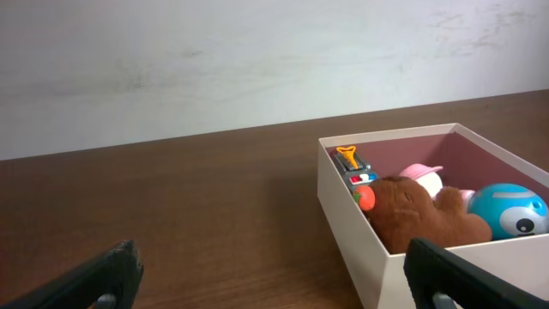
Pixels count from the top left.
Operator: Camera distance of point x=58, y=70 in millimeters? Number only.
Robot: 500
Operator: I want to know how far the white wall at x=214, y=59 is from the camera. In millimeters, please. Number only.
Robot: 542
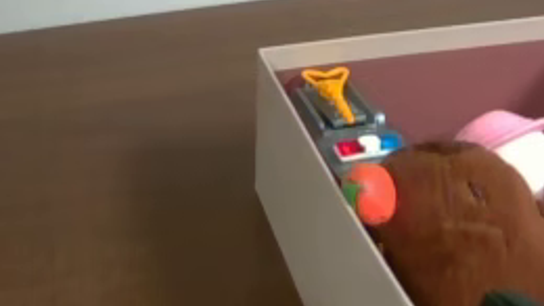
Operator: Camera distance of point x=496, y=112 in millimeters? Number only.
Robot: 395
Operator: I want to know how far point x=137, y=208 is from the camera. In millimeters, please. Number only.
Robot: 390
